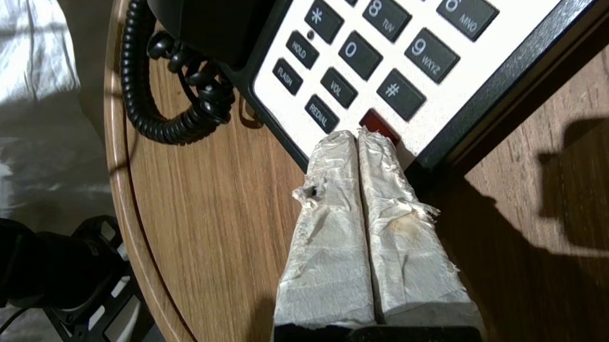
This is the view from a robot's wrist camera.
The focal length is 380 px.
The camera is separated from point (44, 47) by 0.413 meters.
The distance of point (12, 31) from point (493, 124) is about 0.461 meters.
Point (8, 328) is farther from the camera than point (244, 21) by 0.433 meters.
For point (12, 31) versus point (450, 200), closer to the camera is point (450, 200).
Measured point to point, point (5, 165) and point (244, 21) are 0.476 meters apart.
In camera coordinates, point (5, 165) has a depth of 0.482 meters.
Measured point to point, point (44, 47) and point (8, 328) are 0.438 meters apart.
Relative to the camera, point (493, 124) sits at a depth of 0.113 meters.
